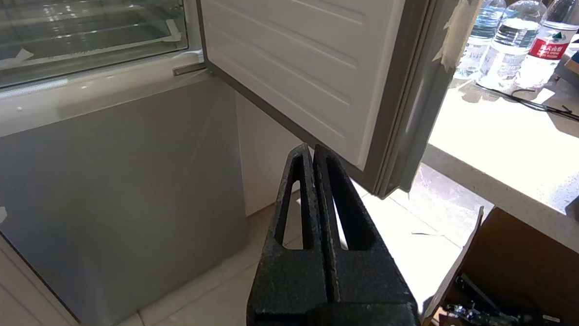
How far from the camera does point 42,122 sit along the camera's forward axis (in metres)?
0.601

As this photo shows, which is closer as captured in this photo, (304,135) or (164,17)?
(304,135)

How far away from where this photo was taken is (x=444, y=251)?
4.255 ft

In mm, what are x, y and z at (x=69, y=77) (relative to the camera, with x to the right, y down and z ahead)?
(-468, -181, 651)

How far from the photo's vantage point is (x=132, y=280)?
0.961m

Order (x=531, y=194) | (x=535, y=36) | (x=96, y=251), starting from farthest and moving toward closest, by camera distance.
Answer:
(x=96, y=251), (x=535, y=36), (x=531, y=194)

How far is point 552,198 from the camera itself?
1.341 feet

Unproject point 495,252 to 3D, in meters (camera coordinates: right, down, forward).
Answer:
(0.711, 0.307, 1.080)

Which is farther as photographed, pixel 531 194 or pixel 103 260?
pixel 103 260

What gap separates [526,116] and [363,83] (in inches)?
14.80

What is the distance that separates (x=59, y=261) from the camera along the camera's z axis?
77.2 centimetres

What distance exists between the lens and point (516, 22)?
576 millimetres

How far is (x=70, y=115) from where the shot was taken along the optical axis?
2.052 feet

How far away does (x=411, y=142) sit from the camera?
0.405 m

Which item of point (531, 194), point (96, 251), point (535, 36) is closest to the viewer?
point (531, 194)

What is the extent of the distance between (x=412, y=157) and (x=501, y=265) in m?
0.955

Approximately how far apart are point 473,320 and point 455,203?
22.76 inches

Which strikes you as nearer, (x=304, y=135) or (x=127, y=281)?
(x=304, y=135)

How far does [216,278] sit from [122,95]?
0.767 meters

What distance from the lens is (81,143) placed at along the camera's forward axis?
0.659 m

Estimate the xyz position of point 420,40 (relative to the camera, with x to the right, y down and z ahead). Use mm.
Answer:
(131, -122, 312)

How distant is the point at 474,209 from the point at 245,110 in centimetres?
117.7

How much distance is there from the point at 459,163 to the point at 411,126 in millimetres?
142
